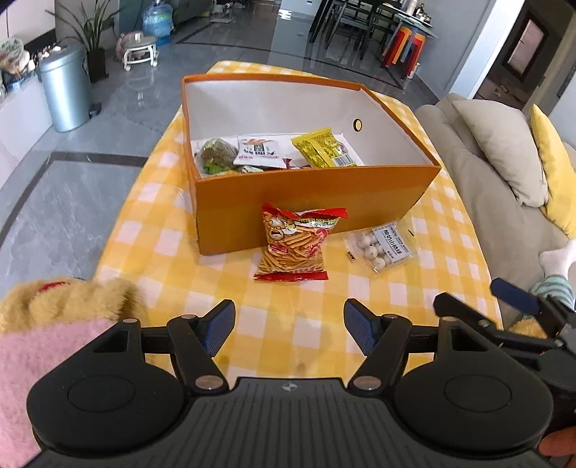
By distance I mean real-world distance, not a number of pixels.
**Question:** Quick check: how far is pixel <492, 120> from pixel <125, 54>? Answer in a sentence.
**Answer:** Taking depth into account, pixel <492, 120> and pixel <125, 54> are 198.4 cm apart.

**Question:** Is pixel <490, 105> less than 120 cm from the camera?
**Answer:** Yes.

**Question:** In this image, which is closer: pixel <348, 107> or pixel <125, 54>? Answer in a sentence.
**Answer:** Looking at pixel <348, 107> and pixel <125, 54>, the camera sits closer to pixel <348, 107>.

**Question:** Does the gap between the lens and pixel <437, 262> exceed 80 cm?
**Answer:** No.

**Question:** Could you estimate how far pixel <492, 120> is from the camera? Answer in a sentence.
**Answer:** Pixel <492, 120> is at a depth of 59.7 cm.

